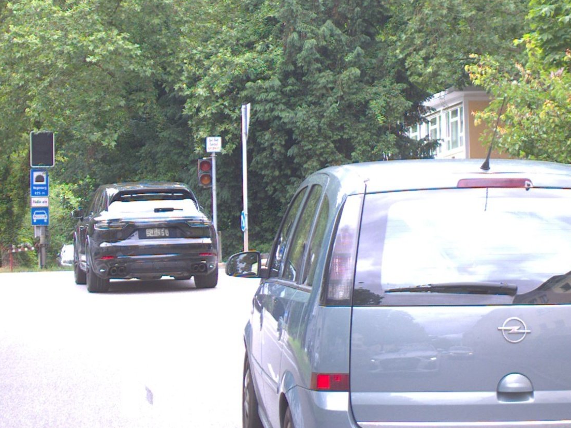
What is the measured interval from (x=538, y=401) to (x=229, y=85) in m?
42.9

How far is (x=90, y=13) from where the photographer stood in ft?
158

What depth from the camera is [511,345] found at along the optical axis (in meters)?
6.29

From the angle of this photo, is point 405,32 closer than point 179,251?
No

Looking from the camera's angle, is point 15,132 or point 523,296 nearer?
point 523,296

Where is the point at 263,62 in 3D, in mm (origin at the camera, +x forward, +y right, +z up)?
(48321, -595, 4107)

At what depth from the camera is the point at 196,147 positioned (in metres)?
51.5

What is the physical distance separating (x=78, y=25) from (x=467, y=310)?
44.0 meters

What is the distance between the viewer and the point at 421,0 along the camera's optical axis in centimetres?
4843

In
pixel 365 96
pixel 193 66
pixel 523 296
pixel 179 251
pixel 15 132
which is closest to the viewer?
pixel 523 296

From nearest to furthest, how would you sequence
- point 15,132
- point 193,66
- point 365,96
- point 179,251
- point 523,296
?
point 523,296, point 179,251, point 365,96, point 193,66, point 15,132

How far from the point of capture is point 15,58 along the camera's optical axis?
56.7 m

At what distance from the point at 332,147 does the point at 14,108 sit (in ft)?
47.8

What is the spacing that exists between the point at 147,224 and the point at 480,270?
19297mm

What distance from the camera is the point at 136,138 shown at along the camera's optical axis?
54325 millimetres

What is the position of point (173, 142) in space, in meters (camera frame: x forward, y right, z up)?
(53.19, -3.35, 2.15)

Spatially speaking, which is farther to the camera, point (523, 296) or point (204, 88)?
point (204, 88)

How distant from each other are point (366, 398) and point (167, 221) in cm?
1961

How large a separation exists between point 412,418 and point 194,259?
19.6 meters

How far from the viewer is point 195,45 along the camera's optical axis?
164 ft

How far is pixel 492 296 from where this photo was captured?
6.84 meters

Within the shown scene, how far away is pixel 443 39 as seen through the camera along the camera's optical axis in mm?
48147

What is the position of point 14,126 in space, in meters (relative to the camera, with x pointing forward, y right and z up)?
(56.91, -8.70, 2.80)
